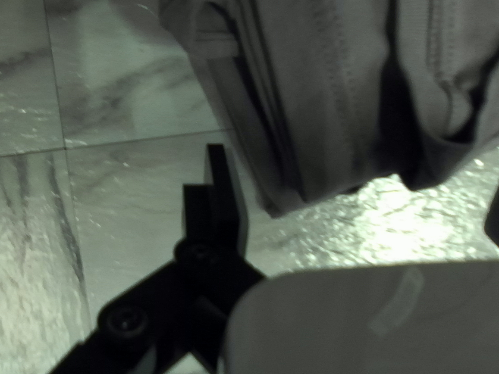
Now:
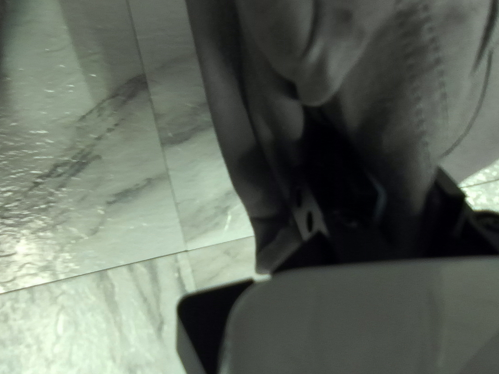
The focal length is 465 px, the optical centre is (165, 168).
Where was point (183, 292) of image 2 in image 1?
[57, 198]
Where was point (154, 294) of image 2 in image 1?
[21, 197]
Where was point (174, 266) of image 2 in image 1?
[48, 166]
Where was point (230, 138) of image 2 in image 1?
moved
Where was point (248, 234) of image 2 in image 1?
[141, 136]
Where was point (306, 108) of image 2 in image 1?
moved
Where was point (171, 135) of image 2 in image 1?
[58, 2]
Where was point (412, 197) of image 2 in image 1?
moved
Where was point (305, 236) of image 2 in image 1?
on the gripper
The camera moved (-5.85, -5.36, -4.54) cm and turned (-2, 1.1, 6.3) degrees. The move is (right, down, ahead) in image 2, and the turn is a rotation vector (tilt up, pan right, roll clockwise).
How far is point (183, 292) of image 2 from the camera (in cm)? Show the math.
Match in image 1: (57, 198)
Lens distortion: small
Without the rotation = (57, 198) rotated by (2, -1.1, -6.3) degrees = (51, 194)
Parallax in x = 51 − 183 = -132 px
Pixels from centre = 51 − 165 = -114 px
Depth = (focal length × move right − pixels from centre × move ahead) ÷ parallax = (465 × (-5.85) − (-114) × (-4.54)) ÷ (-132) = (-2720.25 − 517.56) ÷ (-132) = -3237.81 ÷ (-132) = 24.5 cm
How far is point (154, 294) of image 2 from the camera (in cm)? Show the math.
Match in image 1: (21, 197)
Lens distortion: small
Without the rotation = (21, 197) rotated by (2, -1.1, -6.3) degrees = (15, 197)
Parallax in x = 15 − 154 = -139 px
Pixels from centre = 15 − 165 = -150 px
Depth = (focal length × move right − pixels from centre × move ahead) ÷ parallax = (465 × (-5.85) − (-150) × (-4.54)) ÷ (-139) = (-2720.25 − 681) ÷ (-139) = -3401.25 ÷ (-139) = 24.5 cm
